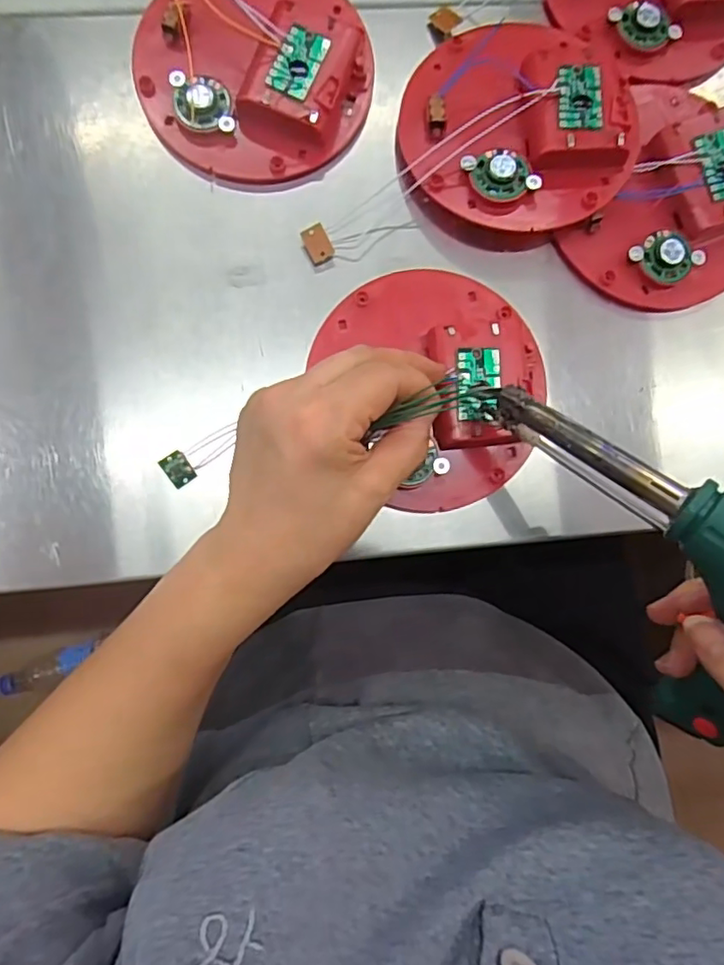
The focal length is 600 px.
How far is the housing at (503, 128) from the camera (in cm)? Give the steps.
Opposite edges: (395, 128), (639, 128)
Physical span ~ 12.4 cm
Span in the image = 639 - 395 = 244 px
Depth = focal length * physical span / span in the image = 600 * 12.4 / 244 = 30.5 cm
